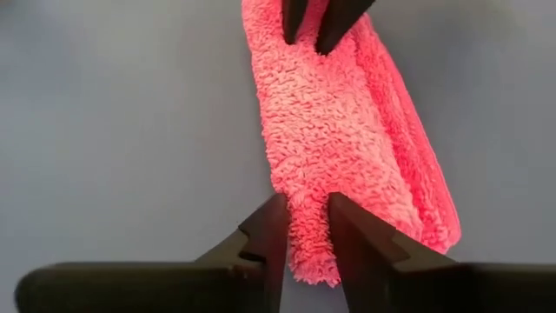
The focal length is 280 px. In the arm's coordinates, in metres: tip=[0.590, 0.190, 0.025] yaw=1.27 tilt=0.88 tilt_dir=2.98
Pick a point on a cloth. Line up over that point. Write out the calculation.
Cloth: at (303, 233)
Spot straight below the gripper: (306, 205)
Gap right in the picture ≈ -0.002 m
Gap up in the picture ≈ -0.011 m
Picture right, in the arm's axes = (cos(yaw), sin(yaw)) = (cos(1.27), sin(1.27)) = (0.296, 0.955)
Picture up, in the arm's axes = (-sin(yaw), cos(yaw)) = (-0.955, 0.296)
Move = gap right · picture right + gap up · picture up = -0.002 · (0.296, 0.955) + (-0.011) · (-0.955, 0.296) = (0.010, -0.005) m
Goal = tip + move = (0.590, 0.190) + (0.010, -0.005) = (0.600, 0.185) m
Distance to move = √(0.010² + (-0.005)²) = 0.011 m
Lined up before moving (within 0.02 m)? 0.011 < 0.02, so yes
